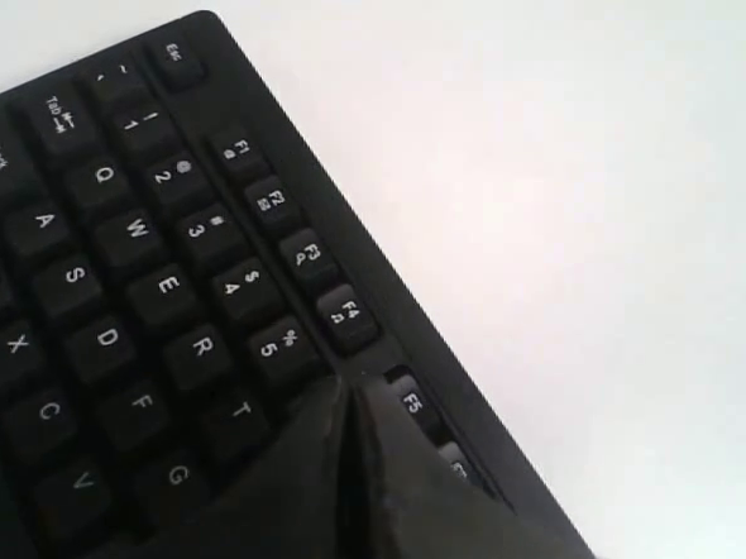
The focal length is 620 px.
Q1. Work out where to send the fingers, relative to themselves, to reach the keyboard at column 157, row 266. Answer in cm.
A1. 5.0 left, 1.8 up, 5.7 forward

